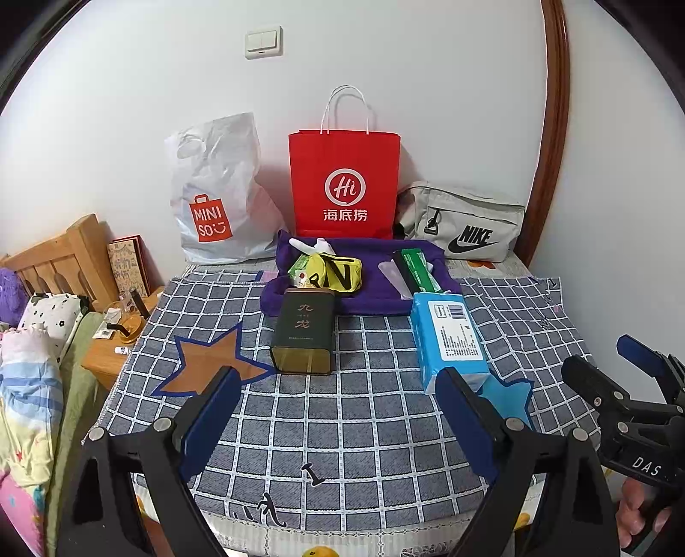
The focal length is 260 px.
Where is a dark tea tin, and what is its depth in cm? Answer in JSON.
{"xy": [302, 330], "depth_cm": 34.3}
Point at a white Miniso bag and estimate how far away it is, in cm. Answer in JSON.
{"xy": [213, 193], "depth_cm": 42.7}
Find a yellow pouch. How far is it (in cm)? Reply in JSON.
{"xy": [338, 274], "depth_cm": 47.9}
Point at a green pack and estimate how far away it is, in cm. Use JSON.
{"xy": [417, 272], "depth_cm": 49.4}
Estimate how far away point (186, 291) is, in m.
0.477
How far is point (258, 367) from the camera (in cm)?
36.6
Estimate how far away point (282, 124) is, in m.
0.519
